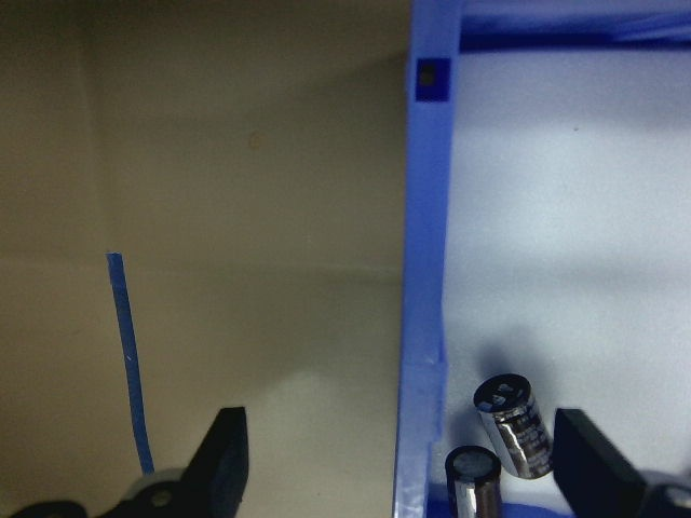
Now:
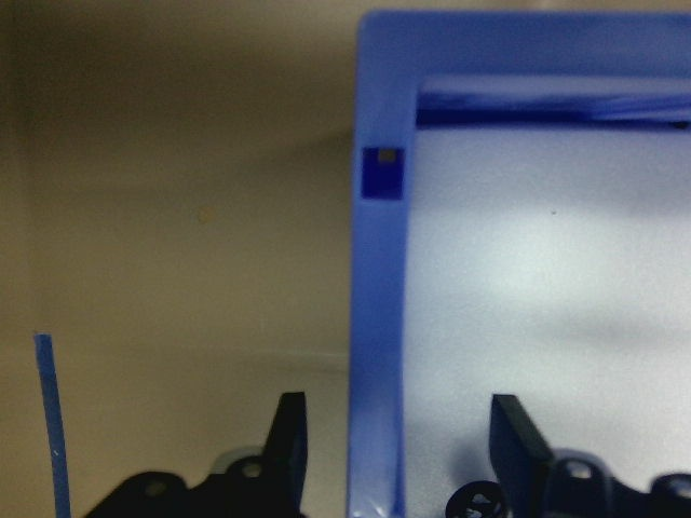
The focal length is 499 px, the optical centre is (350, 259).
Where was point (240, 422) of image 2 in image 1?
[289, 329]
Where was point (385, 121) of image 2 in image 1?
[437, 31]
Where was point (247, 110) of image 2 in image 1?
[292, 41]
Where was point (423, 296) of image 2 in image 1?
[455, 209]
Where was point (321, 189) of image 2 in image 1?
[360, 114]
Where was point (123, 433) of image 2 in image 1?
[187, 339]
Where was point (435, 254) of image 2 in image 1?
[466, 170]
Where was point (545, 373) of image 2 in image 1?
[564, 278]
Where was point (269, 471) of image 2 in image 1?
on the gripper
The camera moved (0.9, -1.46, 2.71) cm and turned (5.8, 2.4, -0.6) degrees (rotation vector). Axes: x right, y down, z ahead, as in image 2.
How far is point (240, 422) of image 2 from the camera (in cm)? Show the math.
Match in image 1: (289, 329)
Lens distortion: small
Without the rotation = (289, 329) rotated by (-5.8, -2.4, 0.6) degrees = (265, 381)
Shift in y = 381 - 422 = -41 px
Pixels from centre = 381 - 259 = 122 px
Depth = (focal length * move down - pixels from centre * move ahead) / shift = (499 * (-1.46) - 122 * 2.71) / (-41) = (-728.54 - 330.62) / (-41) = -1059.16 / (-41) = 25.8 cm
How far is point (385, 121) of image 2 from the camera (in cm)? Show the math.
Match in image 1: (437, 31)
Lens distortion: small
Without the rotation = (437, 31) rotated by (-5.8, -2.4, 0.6) degrees = (415, 92)
Shift in x = 415 - 385 = 30 px
Pixels from centre = 415 - 350 = 65 px
Depth = (focal length * move right - pixels from centre * move ahead) / shift = (499 * 0.9 - 65 * 2.71) / 30 = (449.1 - 176.15) / 30 = 272.95 / 30 = 9.1 cm
